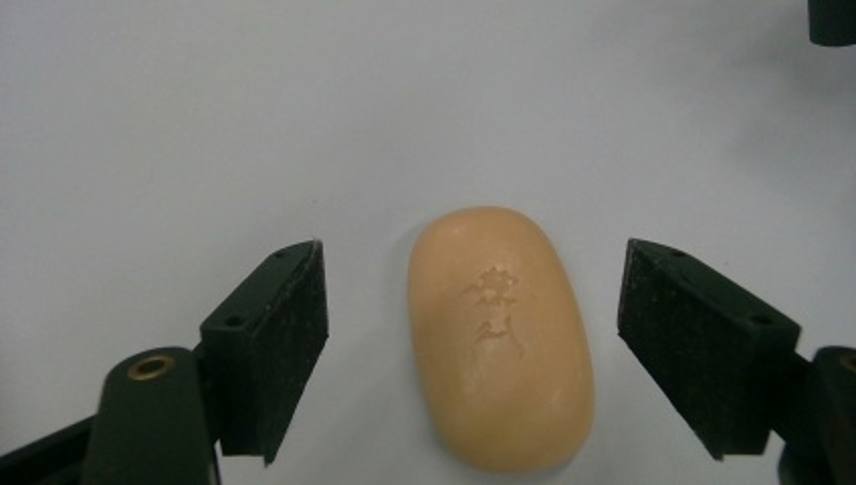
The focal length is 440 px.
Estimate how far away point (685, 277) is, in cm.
8.1
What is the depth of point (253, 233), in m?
0.19
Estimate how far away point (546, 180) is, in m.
0.19
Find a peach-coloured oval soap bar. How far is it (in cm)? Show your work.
Location: (501, 346)
Edge pixels: (417, 356), (579, 323)
Size in pixels = sqrt((579 - 417)^2 + (356 - 323)^2) = 165 px
Actual size ≈ 5.4 cm
Distance = focal length * actual size / size in pixels = 440 * 5.4 / 165 = 14.4 cm
